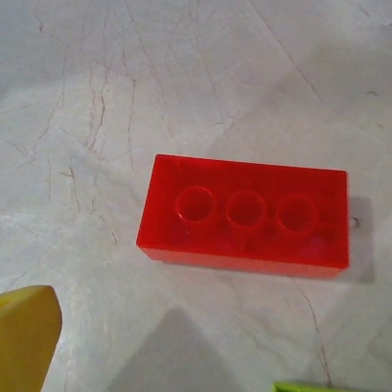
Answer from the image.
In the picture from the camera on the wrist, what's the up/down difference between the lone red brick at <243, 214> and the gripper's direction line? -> 0.4 centimeters up
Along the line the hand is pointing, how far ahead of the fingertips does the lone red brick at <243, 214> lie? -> 3.4 centimeters
